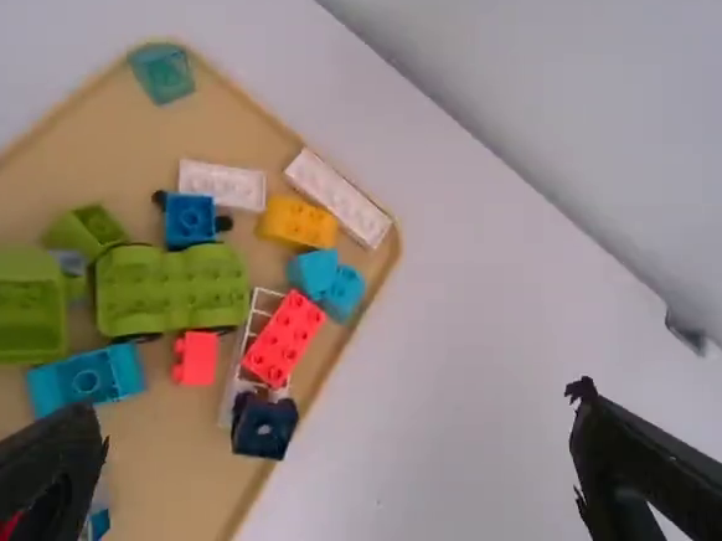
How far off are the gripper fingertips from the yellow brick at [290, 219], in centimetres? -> 28.1 centimetres
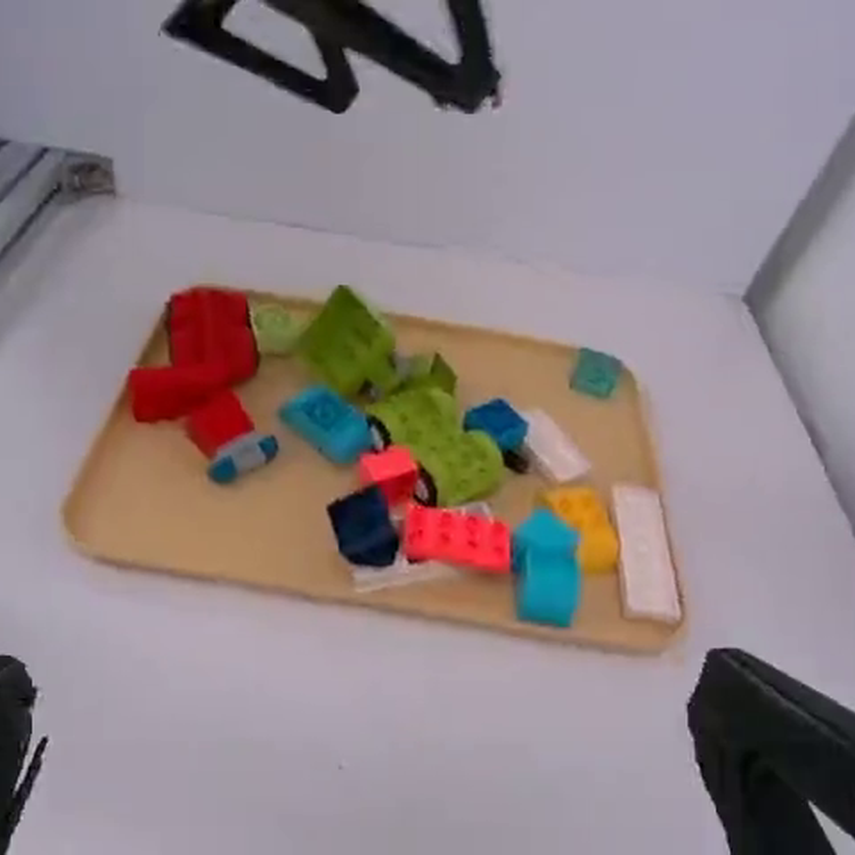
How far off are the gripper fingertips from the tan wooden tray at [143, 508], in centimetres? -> 36.0 centimetres
